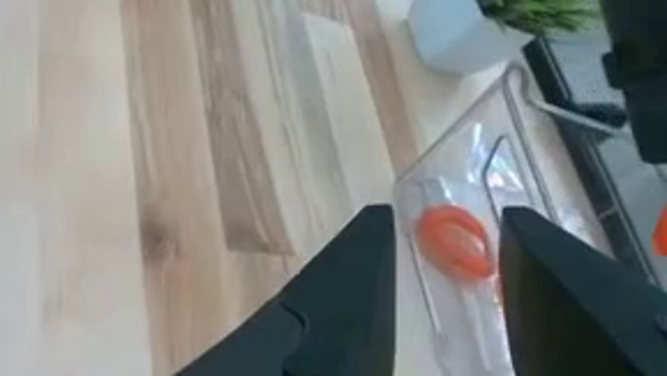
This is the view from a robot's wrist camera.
Of the point at x=204, y=5 and the point at x=3, y=319, the more distant from the viewpoint is the point at x=204, y=5.
Checking the point at x=98, y=340 against the point at x=531, y=72, the one with less depth is the point at x=98, y=340.
Of the point at x=238, y=98 and the point at x=100, y=268, the one sitting further away is the point at x=238, y=98.
Along the camera's viewing axis, the point at x=190, y=250 is 35.1 cm out.
The point at x=190, y=250 and the point at x=204, y=5 are 16.5 cm apart.
A straight line from the point at x=531, y=72 to the point at x=100, y=268 would be 47.1 cm long.
A straight line from the point at x=238, y=98 to the point at x=3, y=319 would be 18.0 cm long.
